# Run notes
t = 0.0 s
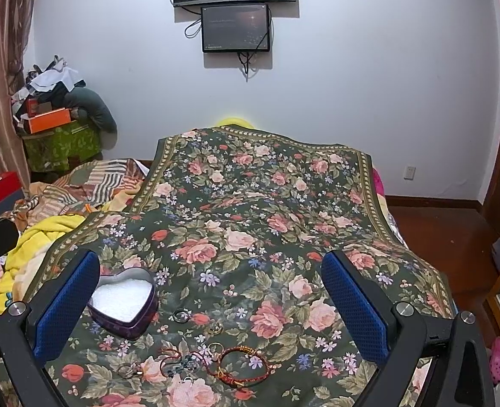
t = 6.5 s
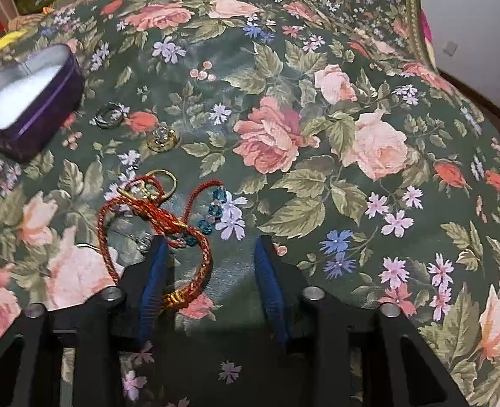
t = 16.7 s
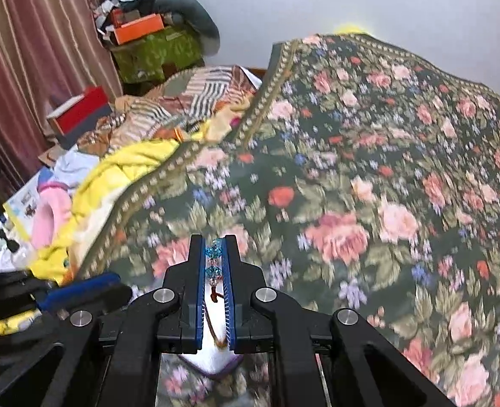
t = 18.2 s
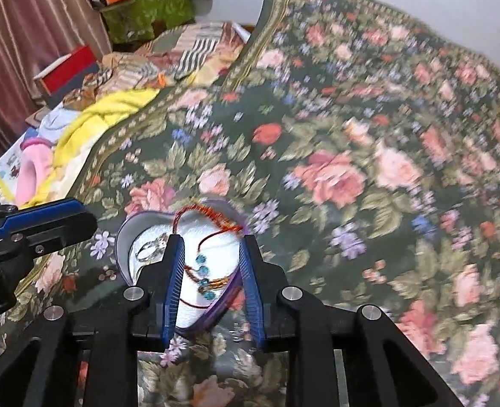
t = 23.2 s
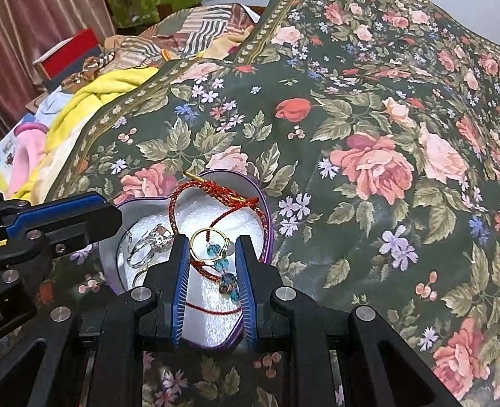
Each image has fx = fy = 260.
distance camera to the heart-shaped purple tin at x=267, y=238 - 14 centimeters.
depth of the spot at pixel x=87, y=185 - 19 centimeters.
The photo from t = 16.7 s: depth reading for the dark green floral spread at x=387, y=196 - 28 centimeters.
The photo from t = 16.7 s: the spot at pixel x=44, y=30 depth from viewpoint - 99 centimeters.
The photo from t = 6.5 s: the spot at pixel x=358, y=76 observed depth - 18 centimeters.
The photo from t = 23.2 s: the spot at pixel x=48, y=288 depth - 14 centimeters.
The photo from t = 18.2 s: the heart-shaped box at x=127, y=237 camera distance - 19 centimeters.
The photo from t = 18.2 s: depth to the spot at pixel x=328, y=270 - 19 centimeters.
